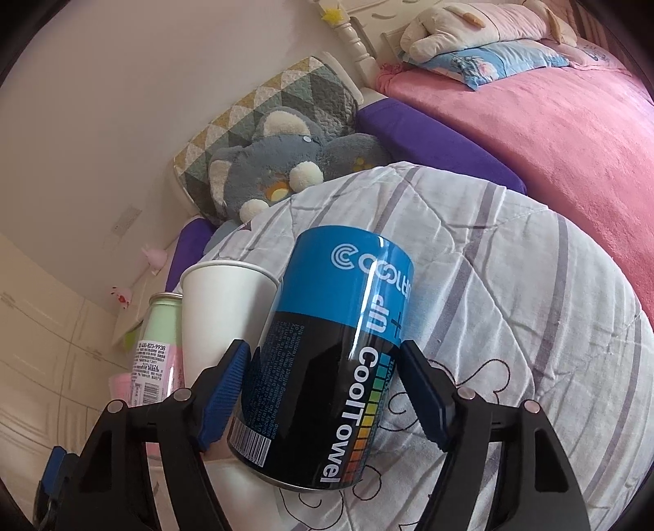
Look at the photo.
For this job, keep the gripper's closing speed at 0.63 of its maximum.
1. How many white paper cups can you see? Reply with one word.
One
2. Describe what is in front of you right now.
A blue and black can is between the two dark gripper fingers, with a white cup and a green and pink can to its left. Behind them is a white quilt with grey stripes, along with a grey plush toy and a patterned pillow. A pink blanket and more pillows are at the upper right.
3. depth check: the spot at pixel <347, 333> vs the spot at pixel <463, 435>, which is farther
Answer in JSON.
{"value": "spot at pixel <347, 333>"}
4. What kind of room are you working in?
I am working in a bedroom.
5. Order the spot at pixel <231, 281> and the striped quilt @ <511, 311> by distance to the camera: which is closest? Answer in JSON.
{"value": "striped quilt @ <511, 311>"}
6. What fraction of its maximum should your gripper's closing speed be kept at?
The closing speed should be kept at 0.63 of its maximum.
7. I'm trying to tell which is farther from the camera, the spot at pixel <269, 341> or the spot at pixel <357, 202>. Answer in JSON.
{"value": "spot at pixel <357, 202>"}
